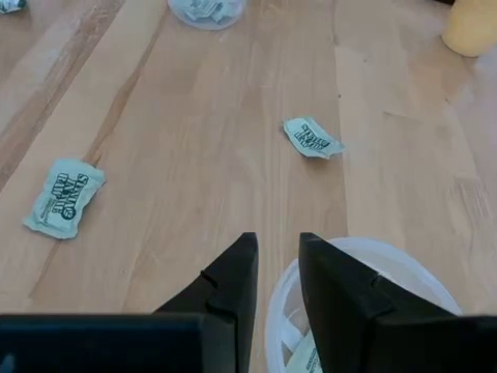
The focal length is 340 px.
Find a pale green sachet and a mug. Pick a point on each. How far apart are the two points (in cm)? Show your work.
Pale green sachet: pixel (75, 179), depth: about 21.7 cm
Mug: pixel (485, 20), depth: about 39.4 cm
Difference across the image: about 44.1 cm
Depth difference = 39.4 - 21.7 = 17.7 cm
Total distance = sqrt(difference across the image^2 + depth difference^2) = sqrt(44.1^2 + 17.7^2) = 47.5 cm
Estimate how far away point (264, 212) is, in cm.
24.3
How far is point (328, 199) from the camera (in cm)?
26.2
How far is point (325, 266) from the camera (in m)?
0.080
